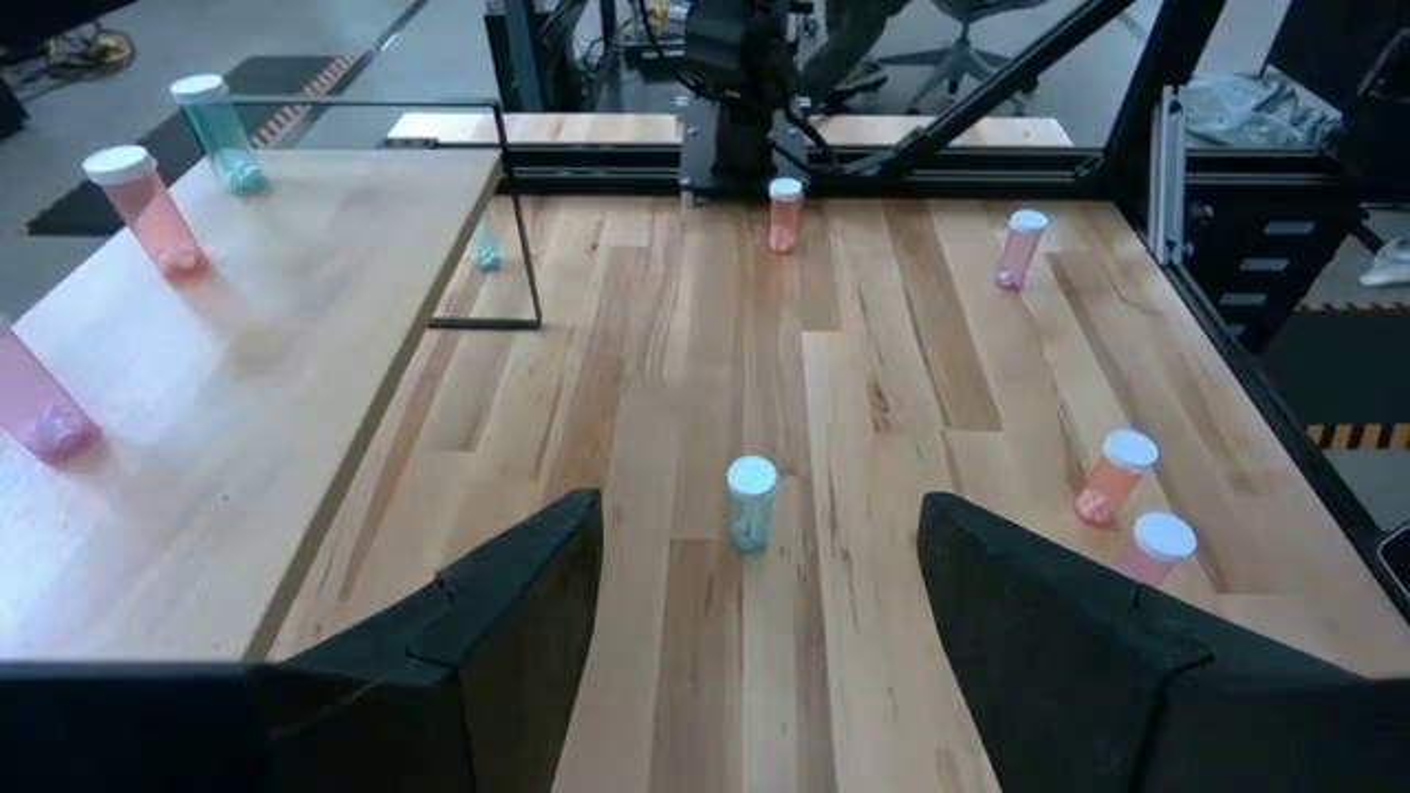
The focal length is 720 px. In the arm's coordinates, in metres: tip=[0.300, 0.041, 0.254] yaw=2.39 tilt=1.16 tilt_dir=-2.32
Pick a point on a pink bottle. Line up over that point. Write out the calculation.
Pink bottle: at (120, 168)
Spot straight below the gripper: below the picture
Gap right in the picture: about -0.296 m
Gap up in the picture: about 0.261 m
Picture right, in the arm's axes = (cos(yaw), sin(yaw)) = (cos(2.39), sin(2.39)) = (-0.731, 0.683)
Picture up, in the arm's axes = (-sin(yaw), cos(yaw)) = (-0.683, -0.731)
Move = gap right * picture right + gap up * picture up = -0.296 * (-0.731, 0.683) + 0.261 * (-0.683, -0.731) = (0.038, -0.393) m
New position = tip + move = (0.300, 0.041) + (0.038, -0.393) = (0.338, -0.352) m
Distance to move = sqrt(0.038^2 + (-0.393)^2) = 0.395 m
Lined up before moving (within 0.02 m)? 0.395 >= 0.02, so no
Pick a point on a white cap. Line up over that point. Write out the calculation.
White cap: at (1168, 542)
Spot straight below the gripper: below the picture
Gap right in the picture: about 0.208 m
Gap up in the picture: about 0.136 m
Picture right, in the arm's axes = (cos(yaw), sin(yaw)) = (cos(2.39), sin(2.39)) = (-0.731, 0.683)
Picture up, in the arm's axes = (-sin(yaw), cos(yaw)) = (-0.683, -0.731)
Move = gap right * picture right + gap up * picture up = 0.208 * (-0.731, 0.683) + 0.136 * (-0.683, -0.731) = (-0.245, 0.043) m
New position = tip + move = (0.300, 0.041) + (-0.245, 0.043) = (0.055, 0.084) m
Distance to move = sqrt((-0.245)^2 + 0.043^2) = 0.249 m
Lined up before moving (within 0.02 m)? 0.249 >= 0.02, so no
